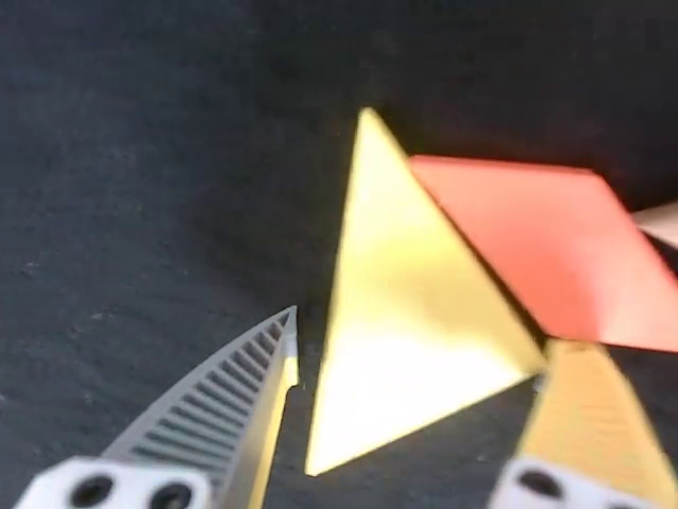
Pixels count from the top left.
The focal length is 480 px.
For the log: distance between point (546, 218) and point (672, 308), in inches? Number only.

1.3

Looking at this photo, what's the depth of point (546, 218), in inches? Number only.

3.9

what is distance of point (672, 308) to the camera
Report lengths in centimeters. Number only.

10.2

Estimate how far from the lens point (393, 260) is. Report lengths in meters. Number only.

0.110

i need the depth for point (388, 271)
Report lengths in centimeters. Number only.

11.1

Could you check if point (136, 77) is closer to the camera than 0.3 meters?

yes

